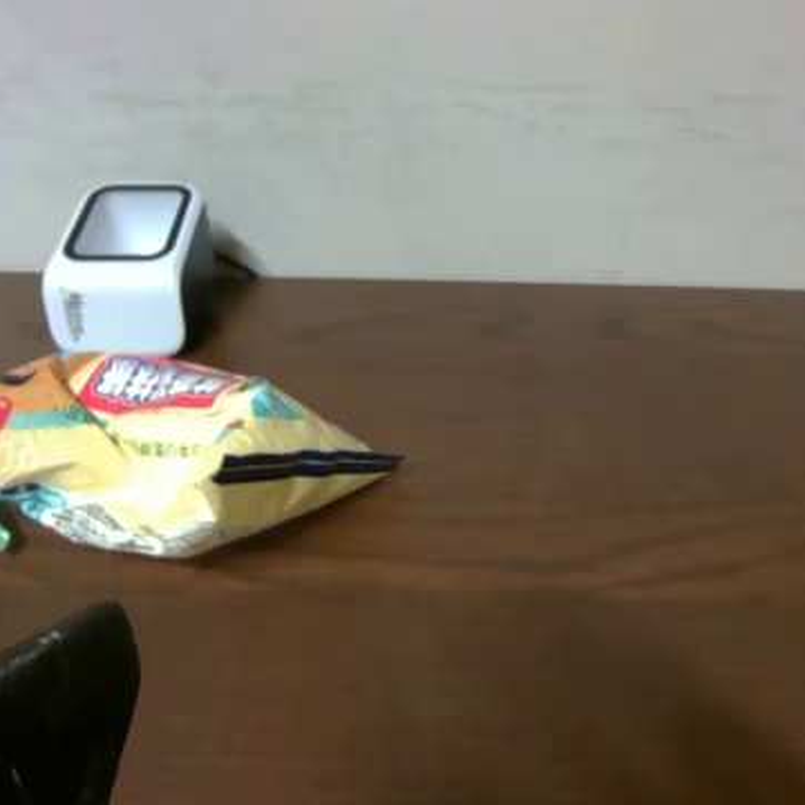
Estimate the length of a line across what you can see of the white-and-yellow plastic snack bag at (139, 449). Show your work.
Physical size ≈ 9.5 cm
Endpoints: (125, 551), (152, 359)
Size in the image = √((152 - 125)² + (551 - 359)²) = 194 px
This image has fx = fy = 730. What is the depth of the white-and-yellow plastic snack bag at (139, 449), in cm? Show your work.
Distance from the camera = focal length · physical size / size in the image = 730 · 9.5 / 194 = 35.7 cm
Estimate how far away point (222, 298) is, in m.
0.586
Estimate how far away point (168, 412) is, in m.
0.334
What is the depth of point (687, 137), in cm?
55.1
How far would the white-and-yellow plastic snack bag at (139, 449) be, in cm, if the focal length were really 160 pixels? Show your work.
Distance from the camera = focal length · physical size / size in the image = 160 · 9.5 / 194 = 7.8 cm
